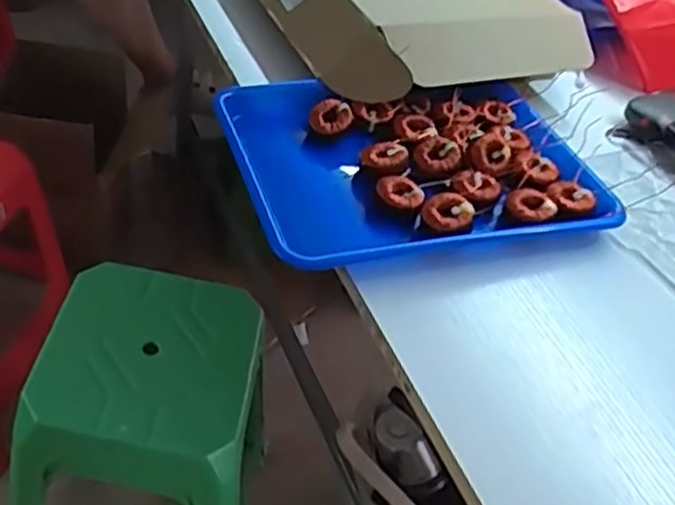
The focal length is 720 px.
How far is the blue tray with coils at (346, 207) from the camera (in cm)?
69.0
